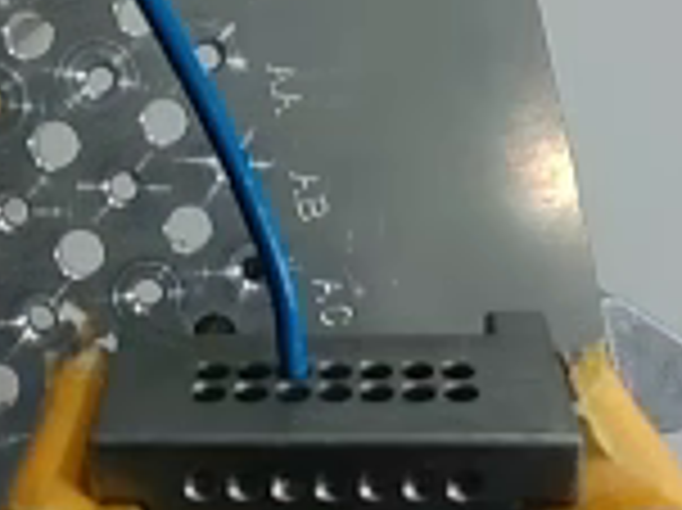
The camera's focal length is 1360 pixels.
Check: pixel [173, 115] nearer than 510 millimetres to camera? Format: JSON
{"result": true}
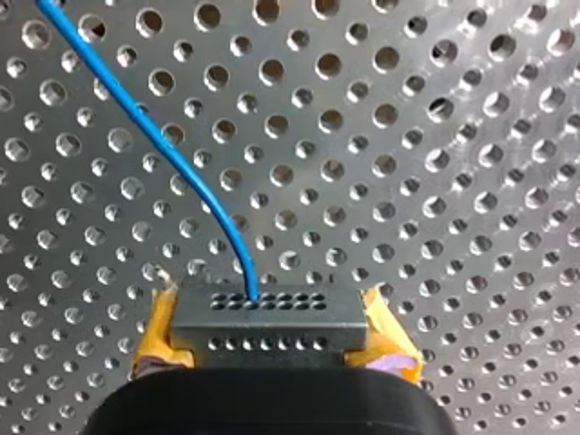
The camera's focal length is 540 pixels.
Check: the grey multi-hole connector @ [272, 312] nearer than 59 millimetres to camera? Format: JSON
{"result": false}
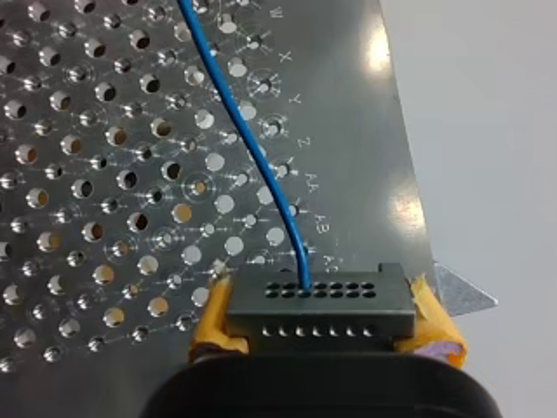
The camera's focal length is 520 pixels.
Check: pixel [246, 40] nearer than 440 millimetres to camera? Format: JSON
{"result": true}
